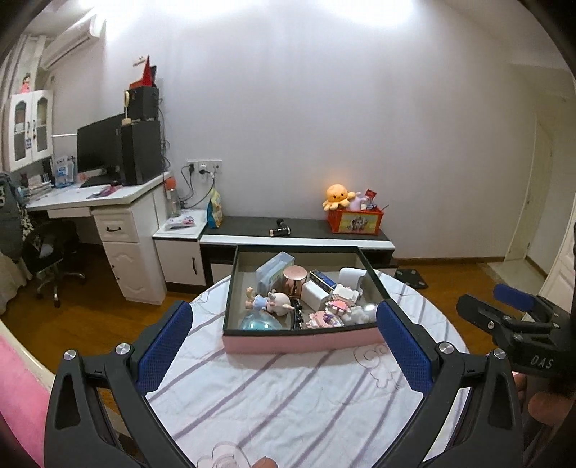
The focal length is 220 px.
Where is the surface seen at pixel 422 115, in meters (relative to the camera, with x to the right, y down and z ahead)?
(1.021, -0.884, 1.206)

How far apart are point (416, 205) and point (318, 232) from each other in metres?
0.899

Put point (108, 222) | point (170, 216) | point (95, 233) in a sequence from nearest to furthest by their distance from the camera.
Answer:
point (108, 222) < point (170, 216) < point (95, 233)

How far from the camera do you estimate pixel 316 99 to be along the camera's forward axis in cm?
118.6

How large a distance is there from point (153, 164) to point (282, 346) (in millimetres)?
1318

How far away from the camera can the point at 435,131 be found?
1254 mm

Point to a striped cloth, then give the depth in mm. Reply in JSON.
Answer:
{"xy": [288, 396], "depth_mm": 243}

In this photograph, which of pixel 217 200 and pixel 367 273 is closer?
pixel 367 273

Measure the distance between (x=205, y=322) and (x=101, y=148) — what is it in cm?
152.9

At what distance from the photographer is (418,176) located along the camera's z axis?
1425 mm

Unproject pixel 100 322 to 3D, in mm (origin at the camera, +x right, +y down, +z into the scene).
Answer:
(-1168, 548, 983)

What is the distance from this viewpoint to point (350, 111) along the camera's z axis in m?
1.223

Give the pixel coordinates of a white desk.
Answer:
(90,205)

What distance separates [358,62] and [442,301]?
1831 millimetres

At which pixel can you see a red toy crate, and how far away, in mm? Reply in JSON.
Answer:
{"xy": [355, 221], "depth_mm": 1341}

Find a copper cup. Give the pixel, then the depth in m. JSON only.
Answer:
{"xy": [294, 279], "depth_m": 0.393}

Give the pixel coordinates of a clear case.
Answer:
(275, 268)

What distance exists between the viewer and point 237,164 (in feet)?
4.472

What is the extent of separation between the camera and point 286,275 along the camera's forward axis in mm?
401

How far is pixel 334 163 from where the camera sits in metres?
1.386

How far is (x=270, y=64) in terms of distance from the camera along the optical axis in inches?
42.00

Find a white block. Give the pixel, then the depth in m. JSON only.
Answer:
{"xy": [314, 293], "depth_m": 0.380}

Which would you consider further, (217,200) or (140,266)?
(217,200)
